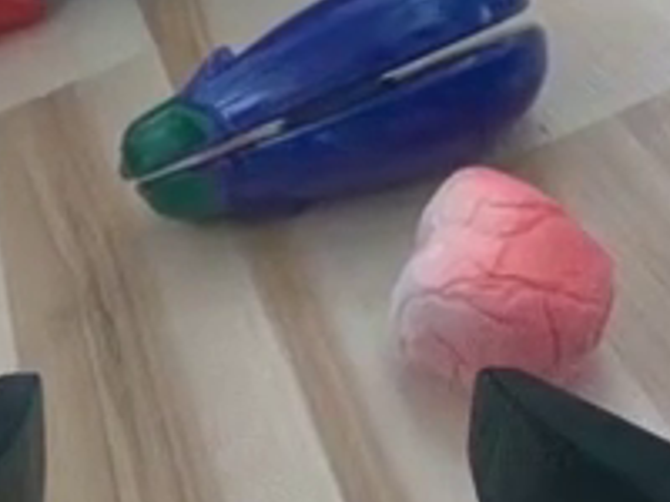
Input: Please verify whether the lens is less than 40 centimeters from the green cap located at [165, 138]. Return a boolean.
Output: true
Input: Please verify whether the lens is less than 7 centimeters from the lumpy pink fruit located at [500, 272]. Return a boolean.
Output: false
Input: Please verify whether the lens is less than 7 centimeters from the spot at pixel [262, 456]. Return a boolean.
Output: false
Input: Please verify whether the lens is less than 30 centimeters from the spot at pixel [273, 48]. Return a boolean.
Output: true
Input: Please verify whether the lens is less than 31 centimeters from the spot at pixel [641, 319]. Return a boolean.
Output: true
